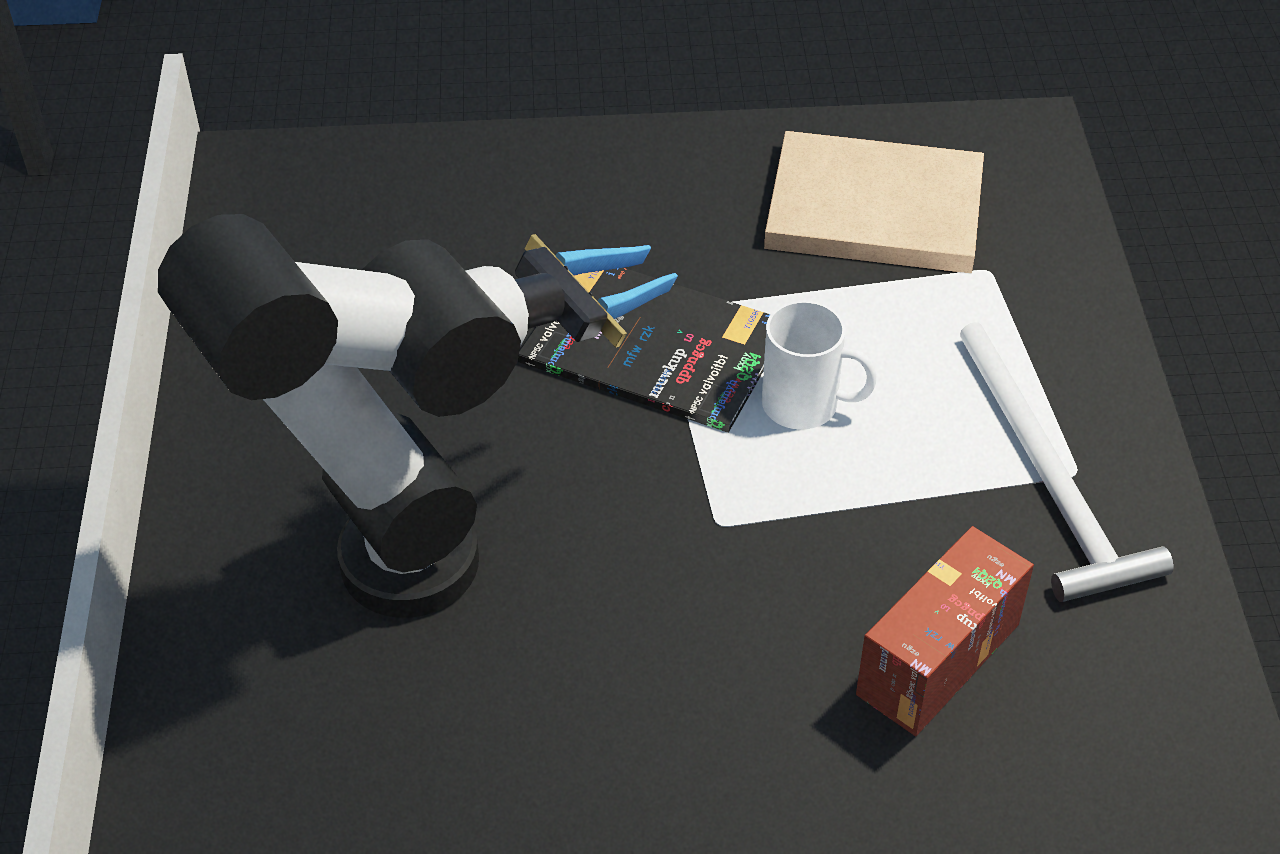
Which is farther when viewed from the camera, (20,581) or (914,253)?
(20,581)

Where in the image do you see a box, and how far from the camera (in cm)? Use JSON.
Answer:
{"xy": [943, 630], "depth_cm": 160.2}

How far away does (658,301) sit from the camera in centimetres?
197.9

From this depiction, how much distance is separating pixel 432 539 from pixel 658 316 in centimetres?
41.7

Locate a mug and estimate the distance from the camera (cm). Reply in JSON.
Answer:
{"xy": [804, 377], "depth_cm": 181.8}

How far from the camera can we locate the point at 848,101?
367.1 centimetres

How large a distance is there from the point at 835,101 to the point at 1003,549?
2.146 m

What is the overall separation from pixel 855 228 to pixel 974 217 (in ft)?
0.432

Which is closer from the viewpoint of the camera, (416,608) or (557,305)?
(557,305)

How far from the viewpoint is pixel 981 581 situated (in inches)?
64.41

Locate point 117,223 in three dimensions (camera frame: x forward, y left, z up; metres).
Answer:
(3.445, 0.957, 0.373)

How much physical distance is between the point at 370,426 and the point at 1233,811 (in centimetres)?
79.5

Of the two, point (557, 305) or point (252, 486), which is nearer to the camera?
point (557, 305)

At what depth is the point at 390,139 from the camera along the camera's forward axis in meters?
2.176

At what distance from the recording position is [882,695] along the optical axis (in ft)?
5.370

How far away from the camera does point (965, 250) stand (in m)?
2.007

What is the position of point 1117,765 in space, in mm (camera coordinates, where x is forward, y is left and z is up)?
(1620, -411, -291)

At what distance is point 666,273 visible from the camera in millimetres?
2026

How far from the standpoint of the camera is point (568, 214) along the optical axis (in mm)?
2089
